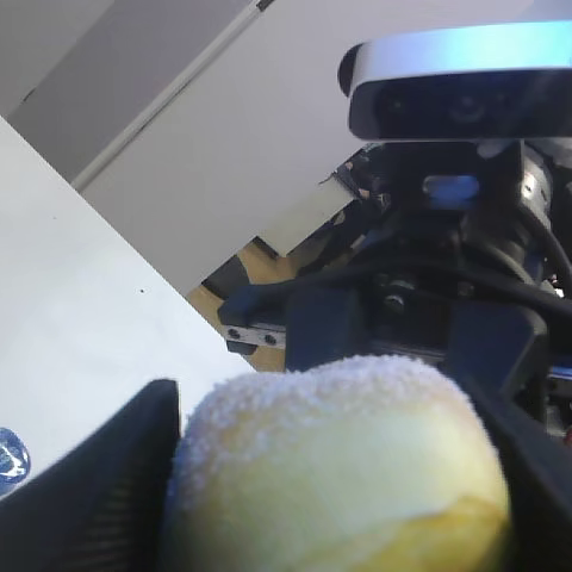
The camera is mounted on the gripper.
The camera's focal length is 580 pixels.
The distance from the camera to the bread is 7 cm.
